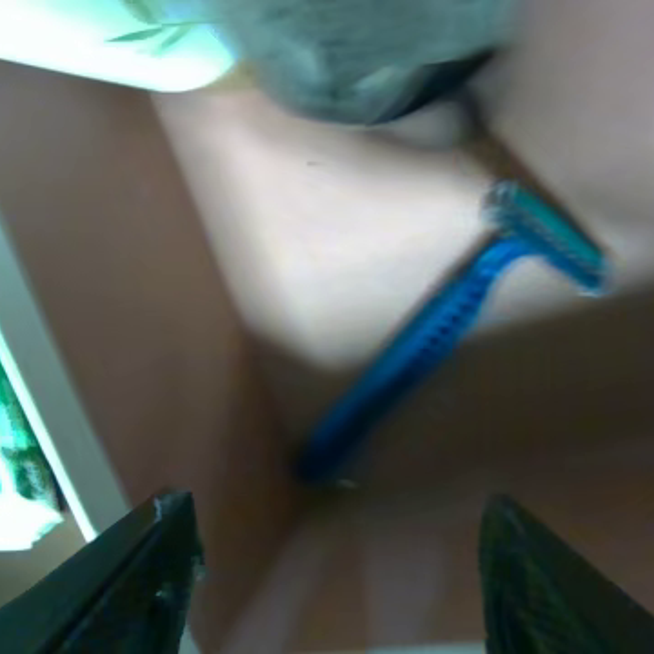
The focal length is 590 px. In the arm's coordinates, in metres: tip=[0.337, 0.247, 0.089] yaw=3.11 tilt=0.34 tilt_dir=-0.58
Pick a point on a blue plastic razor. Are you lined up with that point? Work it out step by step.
Blue plastic razor: pixel (418, 355)
Spot straight below the gripper: (421, 365)
Error right in the image ≈ -0.001 m
Error up in the image ≈ 0.004 m
Image right, in the arm's axes = (cos(yaw), sin(yaw)) = (cos(3.11), sin(3.11)) = (-1.000, 0.032)
Image up, in the arm's axes = (-sin(yaw), cos(yaw)) = (-0.032, -1.000)
Move = error right × image right + error up × image up = -0.001 × (-1.000, 0.032) + 0.004 × (-0.032, -1.000) = (0.001, -0.004) m
New position = tip + move = (0.337, 0.247) + (0.001, -0.004) = (0.338, 0.243) m
Distance to move = √(0.001² + (-0.004)²) = 0.004 m
Lined up (within 0.02 m)? 0.004 < 0.02, so yes
